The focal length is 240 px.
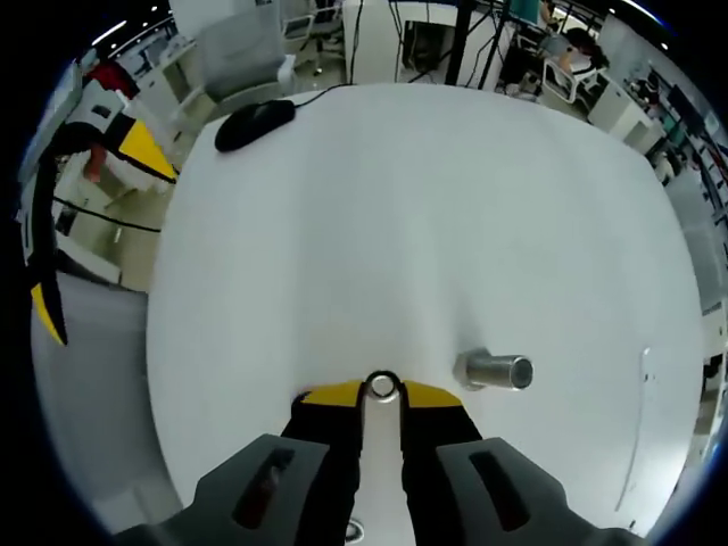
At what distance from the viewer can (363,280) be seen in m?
0.178

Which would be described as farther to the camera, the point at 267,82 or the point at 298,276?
the point at 267,82

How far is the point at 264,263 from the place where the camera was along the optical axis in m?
0.183

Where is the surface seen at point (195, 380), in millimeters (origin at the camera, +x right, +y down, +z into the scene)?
(-153, 88, 152)

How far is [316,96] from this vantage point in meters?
0.258

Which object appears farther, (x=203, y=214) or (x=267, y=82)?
(x=267, y=82)

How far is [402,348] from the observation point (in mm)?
163

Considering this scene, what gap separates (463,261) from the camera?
183 millimetres

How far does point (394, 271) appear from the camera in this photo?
0.180 m

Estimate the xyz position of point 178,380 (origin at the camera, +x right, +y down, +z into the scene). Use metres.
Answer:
(-0.177, 0.093, 0.151)

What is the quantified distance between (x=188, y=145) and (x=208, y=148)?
4.538 ft

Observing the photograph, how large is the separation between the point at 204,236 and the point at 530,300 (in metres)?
0.306

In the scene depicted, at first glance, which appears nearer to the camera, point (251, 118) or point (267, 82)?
point (251, 118)

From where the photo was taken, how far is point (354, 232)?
190 millimetres

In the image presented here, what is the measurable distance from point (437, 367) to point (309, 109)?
319mm

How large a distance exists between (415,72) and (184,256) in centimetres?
224.1

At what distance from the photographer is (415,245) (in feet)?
0.613

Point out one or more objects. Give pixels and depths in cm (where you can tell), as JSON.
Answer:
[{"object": "large upright bolt", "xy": [495, 369], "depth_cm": 11.1}, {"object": "white table", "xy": [398, 228], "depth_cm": 19.1}, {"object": "washer", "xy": [383, 388]}]
